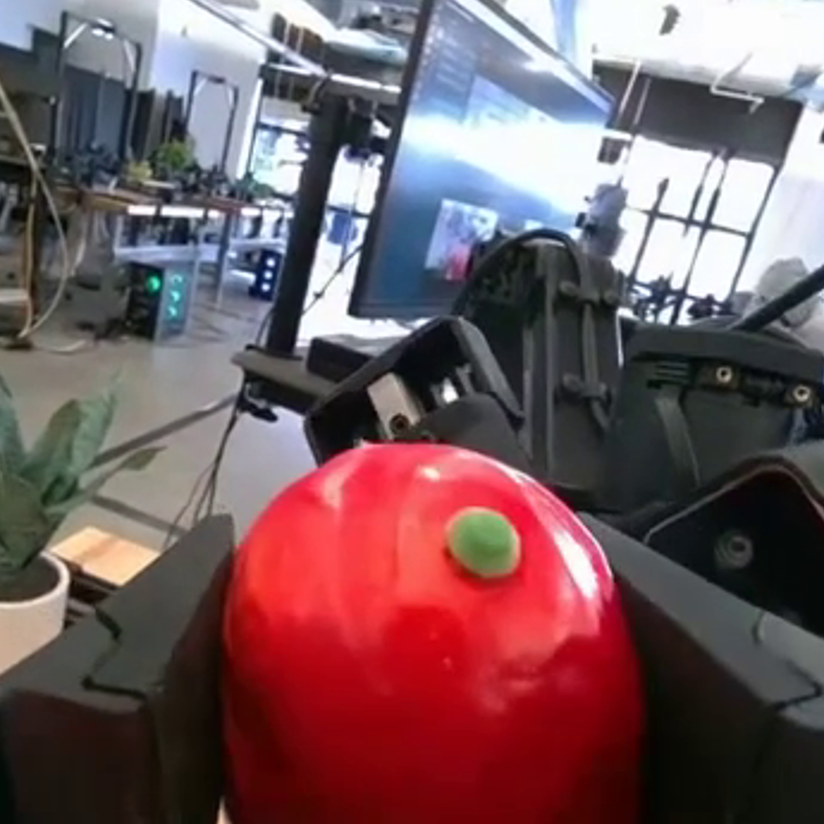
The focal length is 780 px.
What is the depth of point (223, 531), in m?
0.100
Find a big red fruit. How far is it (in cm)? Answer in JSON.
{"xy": [433, 700], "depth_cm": 7.4}
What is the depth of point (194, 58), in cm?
562.9
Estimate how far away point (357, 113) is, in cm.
114.6
